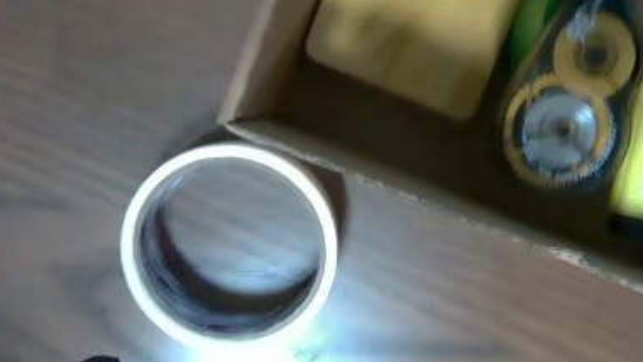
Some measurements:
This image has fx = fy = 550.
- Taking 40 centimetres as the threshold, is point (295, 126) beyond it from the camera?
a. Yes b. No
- b. No
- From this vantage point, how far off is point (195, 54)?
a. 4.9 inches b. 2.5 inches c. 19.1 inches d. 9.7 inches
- d. 9.7 inches
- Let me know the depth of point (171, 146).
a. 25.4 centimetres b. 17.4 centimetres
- a. 25.4 centimetres
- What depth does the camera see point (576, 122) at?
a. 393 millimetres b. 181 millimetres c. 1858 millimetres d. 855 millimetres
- b. 181 millimetres
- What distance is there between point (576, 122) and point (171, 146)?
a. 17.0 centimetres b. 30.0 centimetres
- a. 17.0 centimetres
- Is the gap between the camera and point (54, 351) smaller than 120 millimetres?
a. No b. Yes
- a. No
